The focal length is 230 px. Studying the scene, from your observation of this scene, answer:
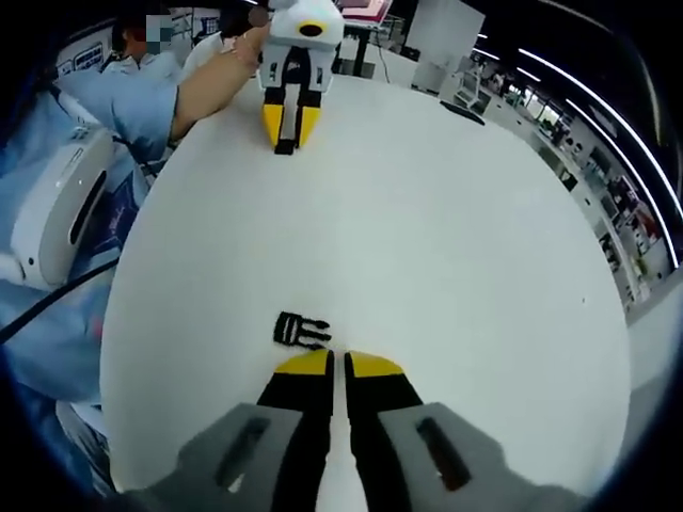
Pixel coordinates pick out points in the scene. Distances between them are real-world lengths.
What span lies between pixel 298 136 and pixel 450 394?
274 millimetres

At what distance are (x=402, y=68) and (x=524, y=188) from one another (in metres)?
1.875

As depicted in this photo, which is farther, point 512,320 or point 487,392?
point 512,320

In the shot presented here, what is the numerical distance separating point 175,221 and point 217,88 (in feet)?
0.719

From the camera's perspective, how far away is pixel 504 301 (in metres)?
0.168

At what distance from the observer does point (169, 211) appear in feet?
0.516

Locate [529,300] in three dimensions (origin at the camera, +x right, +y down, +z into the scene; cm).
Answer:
(20.3, 4.9, 17.4)

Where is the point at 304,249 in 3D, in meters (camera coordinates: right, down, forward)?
(-0.026, -0.004, 0.161)

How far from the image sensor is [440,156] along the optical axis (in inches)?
11.25

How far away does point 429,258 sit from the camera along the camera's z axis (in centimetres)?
17.7

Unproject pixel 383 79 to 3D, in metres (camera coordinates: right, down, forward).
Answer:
(0.381, -1.555, 1.527)

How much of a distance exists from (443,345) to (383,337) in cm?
4.7

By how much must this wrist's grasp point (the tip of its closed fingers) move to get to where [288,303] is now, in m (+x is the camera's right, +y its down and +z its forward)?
(-0.044, -0.024, 0.011)

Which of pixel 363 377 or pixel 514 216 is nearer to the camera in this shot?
pixel 363 377

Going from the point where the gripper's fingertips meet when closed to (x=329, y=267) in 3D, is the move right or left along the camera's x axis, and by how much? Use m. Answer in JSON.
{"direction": "left", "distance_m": 0.019}

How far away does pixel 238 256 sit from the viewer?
0.149 meters

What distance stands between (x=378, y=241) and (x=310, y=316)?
80 mm

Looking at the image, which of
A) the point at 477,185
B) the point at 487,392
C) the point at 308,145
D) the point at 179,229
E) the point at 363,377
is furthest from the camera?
the point at 477,185

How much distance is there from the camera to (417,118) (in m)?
0.363

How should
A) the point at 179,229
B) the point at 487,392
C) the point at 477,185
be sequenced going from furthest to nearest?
1. the point at 477,185
2. the point at 179,229
3. the point at 487,392

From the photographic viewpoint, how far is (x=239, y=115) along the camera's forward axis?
264mm

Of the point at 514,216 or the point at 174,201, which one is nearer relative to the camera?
the point at 174,201

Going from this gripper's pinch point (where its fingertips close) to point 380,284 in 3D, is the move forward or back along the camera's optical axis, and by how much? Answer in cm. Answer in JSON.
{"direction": "forward", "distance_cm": 2.9}

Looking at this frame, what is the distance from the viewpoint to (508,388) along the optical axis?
0.122 m

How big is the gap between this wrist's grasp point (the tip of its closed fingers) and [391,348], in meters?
0.022

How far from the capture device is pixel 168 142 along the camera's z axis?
247mm

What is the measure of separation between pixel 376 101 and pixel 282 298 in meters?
0.424
